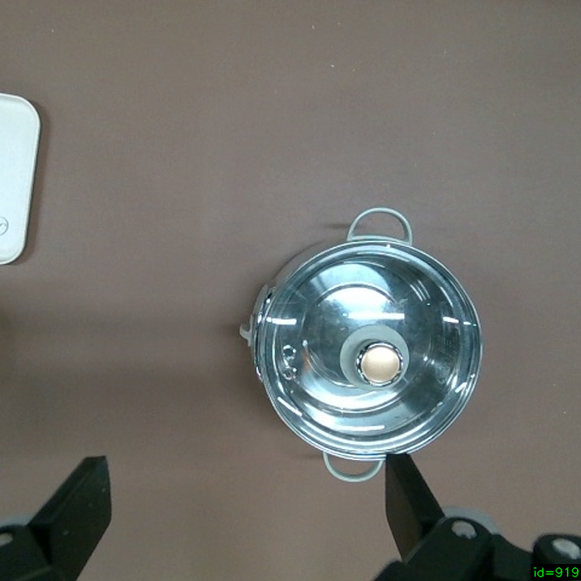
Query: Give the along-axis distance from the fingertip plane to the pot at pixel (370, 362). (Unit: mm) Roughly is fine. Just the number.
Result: 288
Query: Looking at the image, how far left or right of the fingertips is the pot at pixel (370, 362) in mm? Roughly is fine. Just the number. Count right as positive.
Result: 103
